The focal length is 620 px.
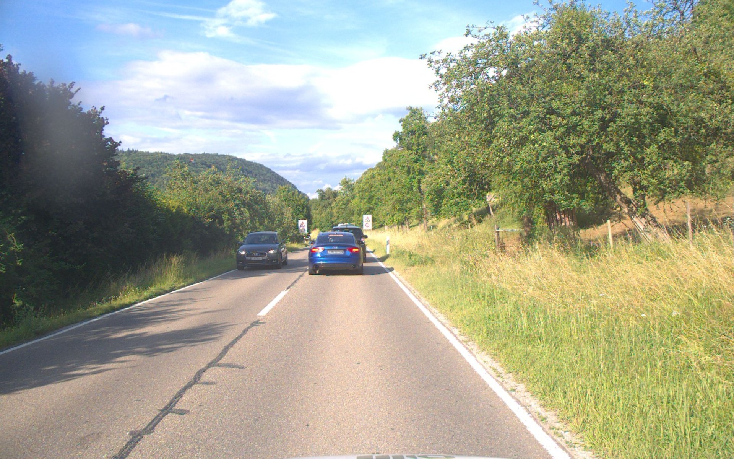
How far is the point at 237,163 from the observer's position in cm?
4751

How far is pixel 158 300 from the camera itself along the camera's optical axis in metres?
14.0

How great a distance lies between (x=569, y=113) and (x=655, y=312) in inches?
276

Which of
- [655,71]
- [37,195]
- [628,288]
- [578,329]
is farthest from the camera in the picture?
[37,195]

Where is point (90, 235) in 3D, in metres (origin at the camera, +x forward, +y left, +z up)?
(18.82, 8.61, -0.26)

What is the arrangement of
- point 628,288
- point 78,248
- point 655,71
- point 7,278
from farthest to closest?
point 78,248
point 7,278
point 655,71
point 628,288

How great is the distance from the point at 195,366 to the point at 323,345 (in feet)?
5.84

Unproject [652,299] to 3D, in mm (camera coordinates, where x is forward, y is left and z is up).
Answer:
(8147, -3690, -930)

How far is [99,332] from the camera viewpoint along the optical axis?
9571 mm

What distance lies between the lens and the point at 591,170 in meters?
15.3

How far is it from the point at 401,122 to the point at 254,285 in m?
34.2

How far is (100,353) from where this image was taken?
7.80 metres

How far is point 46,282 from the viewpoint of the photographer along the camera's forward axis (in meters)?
17.0

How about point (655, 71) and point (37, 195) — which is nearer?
point (655, 71)

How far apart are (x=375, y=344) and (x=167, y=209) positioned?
25.6 meters

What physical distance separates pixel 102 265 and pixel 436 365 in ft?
65.2

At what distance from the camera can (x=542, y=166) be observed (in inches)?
474

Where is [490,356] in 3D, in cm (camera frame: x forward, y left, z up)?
(753, -143, -152)

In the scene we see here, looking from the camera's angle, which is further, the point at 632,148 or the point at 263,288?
the point at 263,288

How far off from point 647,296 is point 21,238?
16645 mm

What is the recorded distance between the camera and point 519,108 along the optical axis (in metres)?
13.2

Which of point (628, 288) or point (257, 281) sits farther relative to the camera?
point (257, 281)

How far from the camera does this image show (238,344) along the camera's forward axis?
8.12 metres
